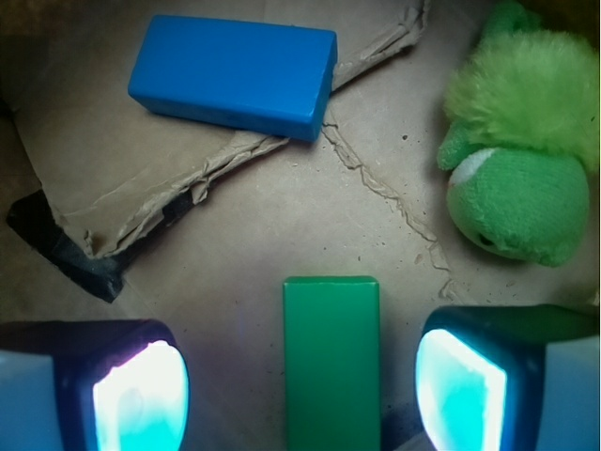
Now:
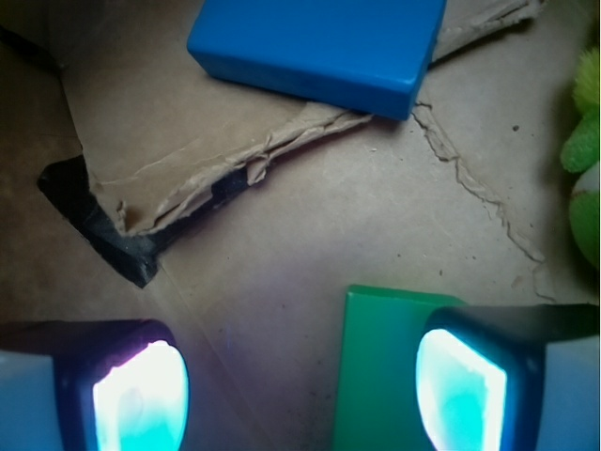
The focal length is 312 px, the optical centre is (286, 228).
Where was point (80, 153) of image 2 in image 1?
[39, 189]
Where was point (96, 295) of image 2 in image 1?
[70, 314]
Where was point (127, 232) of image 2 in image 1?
[94, 256]
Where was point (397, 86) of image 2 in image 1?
[301, 119]
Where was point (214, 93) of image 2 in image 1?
[157, 127]
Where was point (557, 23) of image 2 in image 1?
[437, 44]
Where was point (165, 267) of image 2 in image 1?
[130, 282]
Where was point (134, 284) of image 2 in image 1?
[103, 300]
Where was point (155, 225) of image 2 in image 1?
[118, 247]
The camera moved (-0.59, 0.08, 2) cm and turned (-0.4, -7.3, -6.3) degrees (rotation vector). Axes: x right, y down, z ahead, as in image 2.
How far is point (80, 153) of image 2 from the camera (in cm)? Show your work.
Same point in image 1: (39, 189)
Lens distortion: too large to triangulate
Estimated depth ≈ 10.6 cm
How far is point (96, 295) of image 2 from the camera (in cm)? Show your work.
Same point in image 1: (70, 314)
Lens distortion: too large to triangulate
Estimated depth ≈ 9.4 cm
